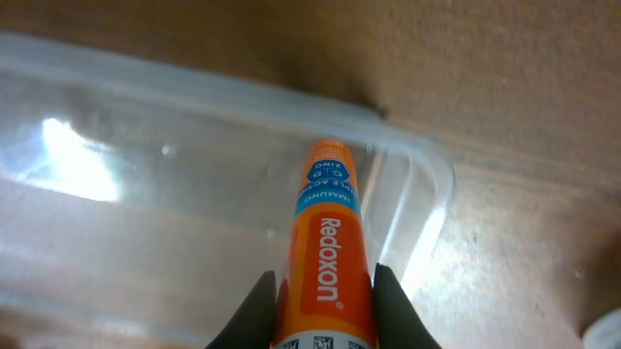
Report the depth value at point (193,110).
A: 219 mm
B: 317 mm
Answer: A
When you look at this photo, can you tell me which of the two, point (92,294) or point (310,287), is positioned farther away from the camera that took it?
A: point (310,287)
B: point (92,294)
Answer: B
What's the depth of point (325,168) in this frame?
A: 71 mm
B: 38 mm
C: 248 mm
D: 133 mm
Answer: D
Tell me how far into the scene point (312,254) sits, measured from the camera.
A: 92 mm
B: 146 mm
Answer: A
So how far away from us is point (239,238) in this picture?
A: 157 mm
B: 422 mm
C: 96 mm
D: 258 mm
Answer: D
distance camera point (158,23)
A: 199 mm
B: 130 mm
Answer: A
